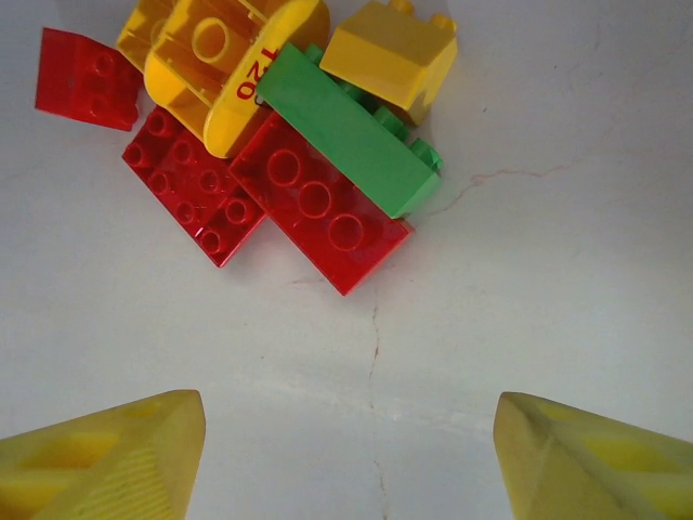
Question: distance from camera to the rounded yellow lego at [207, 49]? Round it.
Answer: roughly 5 in

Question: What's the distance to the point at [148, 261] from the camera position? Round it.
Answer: roughly 8 in

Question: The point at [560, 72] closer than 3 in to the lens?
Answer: no

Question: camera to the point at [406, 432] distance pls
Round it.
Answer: roughly 7 in

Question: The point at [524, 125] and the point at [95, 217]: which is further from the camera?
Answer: the point at [95, 217]

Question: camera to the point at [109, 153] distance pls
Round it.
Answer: roughly 8 in

